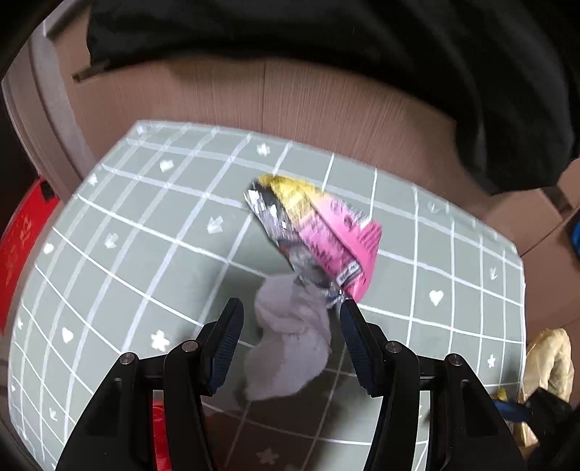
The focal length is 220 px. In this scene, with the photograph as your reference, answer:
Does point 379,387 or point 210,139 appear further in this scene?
point 210,139

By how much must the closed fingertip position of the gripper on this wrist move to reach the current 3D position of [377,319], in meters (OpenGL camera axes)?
(0.061, -0.018, -0.013)

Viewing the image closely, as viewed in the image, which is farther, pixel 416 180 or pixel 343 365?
pixel 416 180

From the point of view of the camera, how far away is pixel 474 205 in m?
0.20

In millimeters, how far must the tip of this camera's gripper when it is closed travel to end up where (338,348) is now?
45

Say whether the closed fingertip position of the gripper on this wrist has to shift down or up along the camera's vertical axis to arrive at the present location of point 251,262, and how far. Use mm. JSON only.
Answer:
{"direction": "up", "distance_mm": 23}

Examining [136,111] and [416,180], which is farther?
[136,111]

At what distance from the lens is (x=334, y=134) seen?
0.692 feet

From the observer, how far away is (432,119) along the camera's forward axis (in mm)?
155

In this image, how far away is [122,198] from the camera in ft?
0.57

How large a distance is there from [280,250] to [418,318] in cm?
12.0

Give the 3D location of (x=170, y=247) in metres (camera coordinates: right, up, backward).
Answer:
(-0.093, -0.002, -0.154)

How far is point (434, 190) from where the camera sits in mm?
216

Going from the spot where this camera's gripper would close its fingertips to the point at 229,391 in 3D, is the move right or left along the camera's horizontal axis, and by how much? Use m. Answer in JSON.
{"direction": "left", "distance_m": 0.037}

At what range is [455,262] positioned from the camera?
17.4 centimetres

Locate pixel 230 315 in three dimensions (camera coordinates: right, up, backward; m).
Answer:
(-0.027, -0.031, -0.092)

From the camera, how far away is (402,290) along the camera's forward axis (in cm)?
15.6

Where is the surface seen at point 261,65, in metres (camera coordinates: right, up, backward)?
(-0.029, 0.178, -0.166)

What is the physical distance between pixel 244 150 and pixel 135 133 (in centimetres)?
18.2

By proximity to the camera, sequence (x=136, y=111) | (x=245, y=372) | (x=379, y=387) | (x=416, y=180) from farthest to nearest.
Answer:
(x=136, y=111)
(x=416, y=180)
(x=245, y=372)
(x=379, y=387)

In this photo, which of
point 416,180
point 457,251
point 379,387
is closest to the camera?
point 379,387

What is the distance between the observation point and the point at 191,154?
0.686 ft

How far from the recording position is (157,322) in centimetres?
12.5

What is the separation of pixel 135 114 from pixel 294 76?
0.27 meters

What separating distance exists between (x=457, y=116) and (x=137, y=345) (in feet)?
1.02

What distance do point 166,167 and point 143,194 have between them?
4.0 centimetres

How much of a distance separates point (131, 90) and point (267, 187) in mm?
309
